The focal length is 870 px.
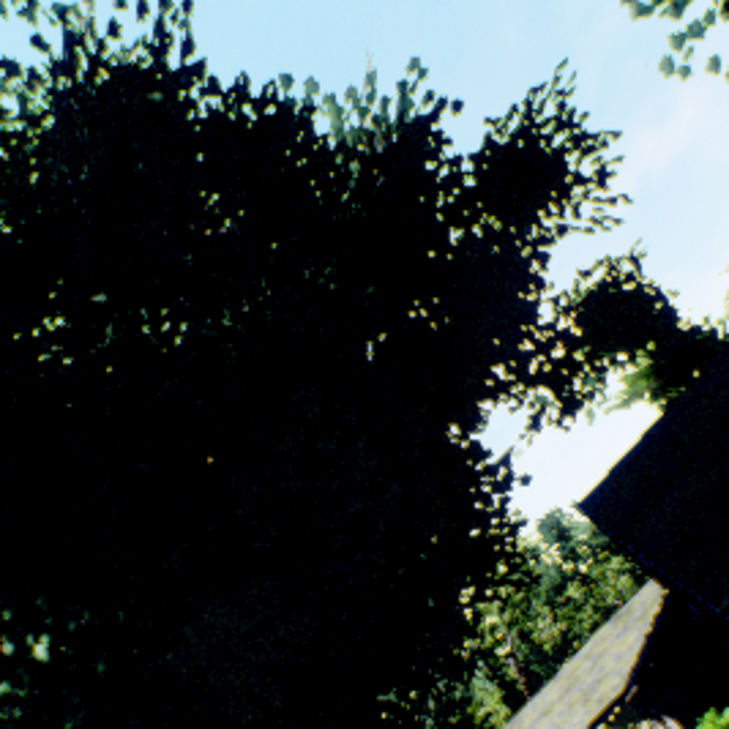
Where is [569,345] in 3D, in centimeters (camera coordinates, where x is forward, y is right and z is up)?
(2313, 532, 33)

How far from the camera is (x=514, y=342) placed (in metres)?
21.6

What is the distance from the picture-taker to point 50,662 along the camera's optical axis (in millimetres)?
10164

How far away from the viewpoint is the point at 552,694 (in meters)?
31.2

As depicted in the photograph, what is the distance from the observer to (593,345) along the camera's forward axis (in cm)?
2333

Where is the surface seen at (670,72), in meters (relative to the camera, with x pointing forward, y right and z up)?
(25.06, 8.21, 7.60)

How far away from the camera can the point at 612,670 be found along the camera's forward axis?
1131 inches

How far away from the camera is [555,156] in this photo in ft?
71.7

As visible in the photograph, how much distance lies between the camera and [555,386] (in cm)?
2326

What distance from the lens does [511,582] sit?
2379cm

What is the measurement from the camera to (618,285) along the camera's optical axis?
2202cm
